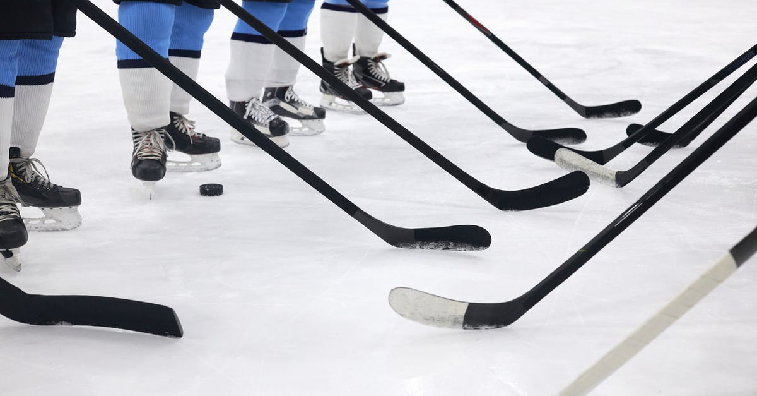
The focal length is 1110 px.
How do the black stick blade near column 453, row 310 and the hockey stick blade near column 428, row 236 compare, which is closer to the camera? the black stick blade
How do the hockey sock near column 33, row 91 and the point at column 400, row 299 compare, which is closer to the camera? the point at column 400, row 299
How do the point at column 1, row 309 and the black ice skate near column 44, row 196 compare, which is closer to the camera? the point at column 1, row 309
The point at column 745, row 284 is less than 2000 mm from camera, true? no
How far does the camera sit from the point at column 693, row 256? 3284 mm
